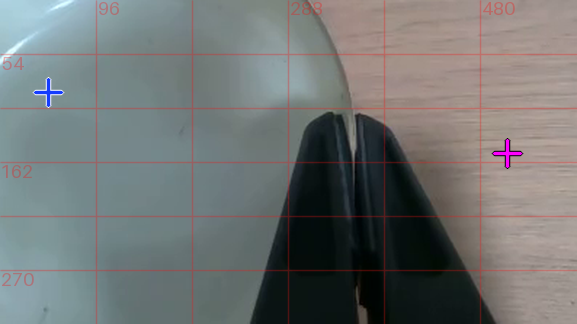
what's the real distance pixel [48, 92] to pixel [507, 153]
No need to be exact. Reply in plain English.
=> The actual distance between pixel [48, 92] and pixel [507, 153] is close to 15 centimeters.
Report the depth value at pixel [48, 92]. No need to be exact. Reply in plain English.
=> The z-distance from the camera to pixel [48, 92] is 16 centimeters.
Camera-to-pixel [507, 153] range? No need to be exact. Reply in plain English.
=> In camera coordinates, pixel [507, 153] has a depth of 14 centimeters.
